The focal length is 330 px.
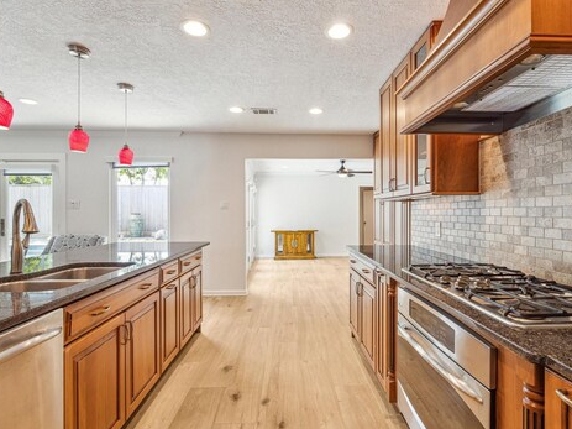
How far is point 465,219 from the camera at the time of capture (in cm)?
235

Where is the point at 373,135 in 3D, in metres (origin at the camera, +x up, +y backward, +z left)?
(1.23, -5.11, -1.38)

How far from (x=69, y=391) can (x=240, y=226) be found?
3808 mm

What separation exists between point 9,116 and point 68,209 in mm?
3726

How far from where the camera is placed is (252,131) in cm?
504

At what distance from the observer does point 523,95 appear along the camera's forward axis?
1.51 m

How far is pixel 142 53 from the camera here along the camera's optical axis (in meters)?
2.62

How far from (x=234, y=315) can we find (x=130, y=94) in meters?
2.72

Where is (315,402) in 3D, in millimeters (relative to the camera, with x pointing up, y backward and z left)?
(-1243, -2151, -202)

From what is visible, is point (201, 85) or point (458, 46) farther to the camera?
point (201, 85)

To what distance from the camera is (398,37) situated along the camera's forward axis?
2282 millimetres

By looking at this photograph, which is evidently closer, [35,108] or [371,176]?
[35,108]

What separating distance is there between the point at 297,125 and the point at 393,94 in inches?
79.2

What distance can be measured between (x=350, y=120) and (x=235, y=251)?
2543 millimetres

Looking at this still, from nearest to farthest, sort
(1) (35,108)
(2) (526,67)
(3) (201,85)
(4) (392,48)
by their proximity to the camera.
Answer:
(2) (526,67)
(4) (392,48)
(3) (201,85)
(1) (35,108)

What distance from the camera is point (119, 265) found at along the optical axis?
7.35 ft

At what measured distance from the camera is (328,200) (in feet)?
29.0

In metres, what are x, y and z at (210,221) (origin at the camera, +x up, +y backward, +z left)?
(-0.12, -5.16, 1.15)

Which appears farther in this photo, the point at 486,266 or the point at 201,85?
the point at 201,85

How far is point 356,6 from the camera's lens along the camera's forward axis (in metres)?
1.95

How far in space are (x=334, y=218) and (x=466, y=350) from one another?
7.81 metres

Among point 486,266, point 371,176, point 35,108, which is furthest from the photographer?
point 371,176

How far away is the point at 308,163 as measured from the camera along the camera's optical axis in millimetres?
6844
